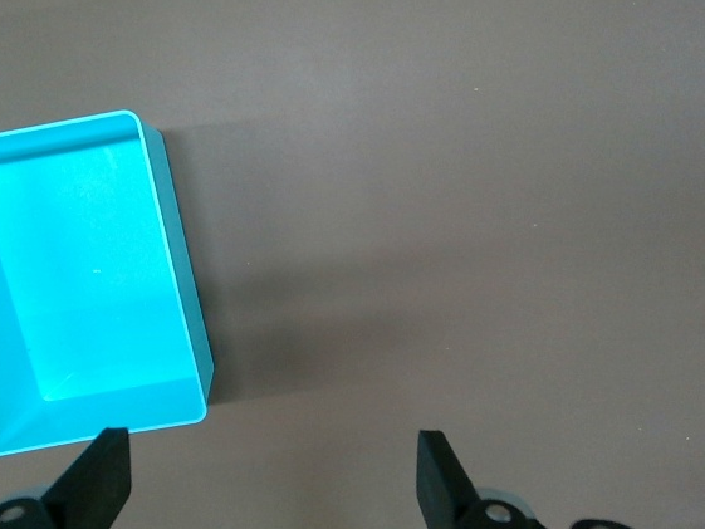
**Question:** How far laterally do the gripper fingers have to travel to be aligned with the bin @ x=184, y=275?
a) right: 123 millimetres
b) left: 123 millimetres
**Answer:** b

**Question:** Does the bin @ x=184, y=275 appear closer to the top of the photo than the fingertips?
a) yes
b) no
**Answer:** a

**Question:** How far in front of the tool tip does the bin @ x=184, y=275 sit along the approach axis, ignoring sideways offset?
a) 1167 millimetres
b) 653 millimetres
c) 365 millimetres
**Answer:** c

